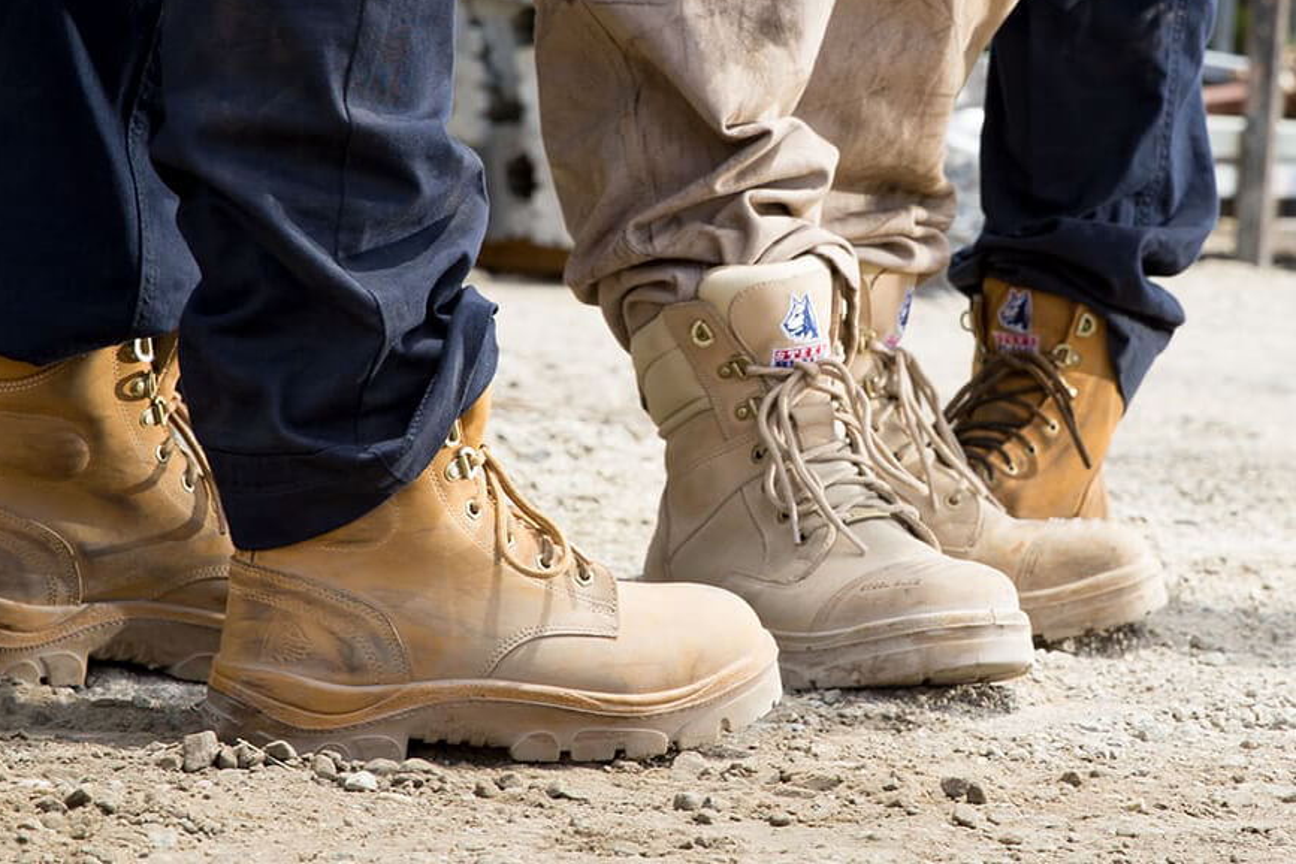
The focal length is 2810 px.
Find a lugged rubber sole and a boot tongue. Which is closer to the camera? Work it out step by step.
Lugged rubber sole: pixel (505, 719), depth ≈ 147.7 cm
Boot tongue: pixel (776, 308), depth ≈ 166.2 cm
Compare the depths: 147.7 < 166.2
Answer: lugged rubber sole
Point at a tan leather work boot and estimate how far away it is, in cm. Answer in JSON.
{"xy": [476, 633], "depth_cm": 146.9}
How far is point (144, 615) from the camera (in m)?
1.641
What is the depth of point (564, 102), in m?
1.722
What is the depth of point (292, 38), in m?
1.347
